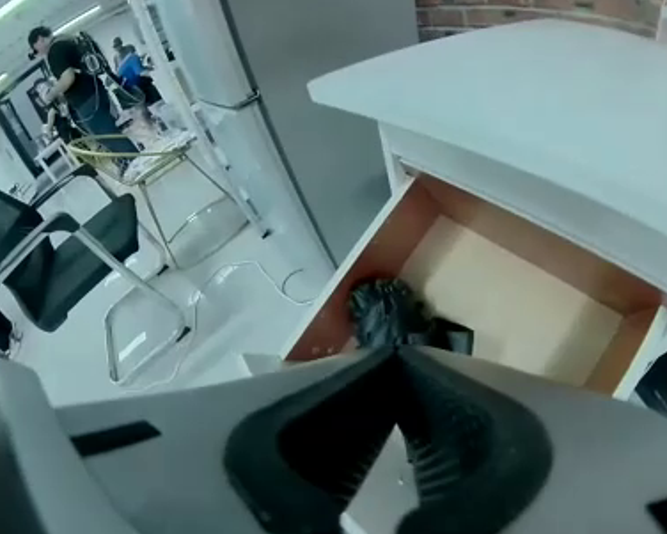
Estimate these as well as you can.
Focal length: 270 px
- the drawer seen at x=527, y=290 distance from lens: 10.3 in
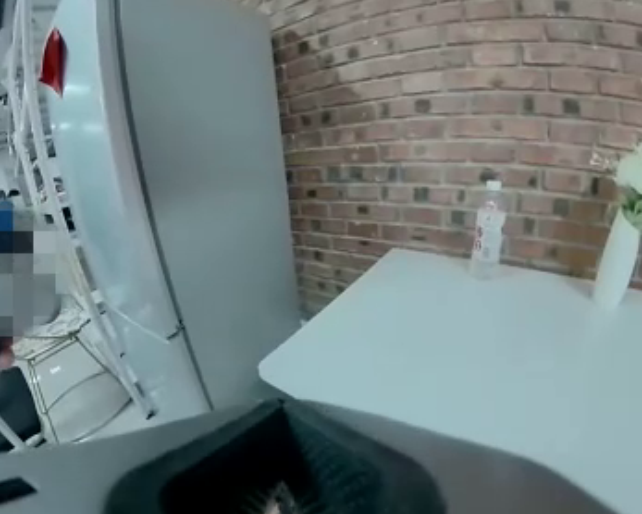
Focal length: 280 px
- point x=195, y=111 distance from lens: 21.6 in
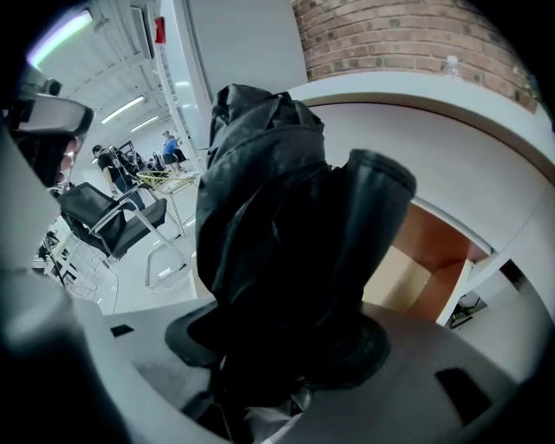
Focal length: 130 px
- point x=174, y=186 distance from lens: 33.9 in
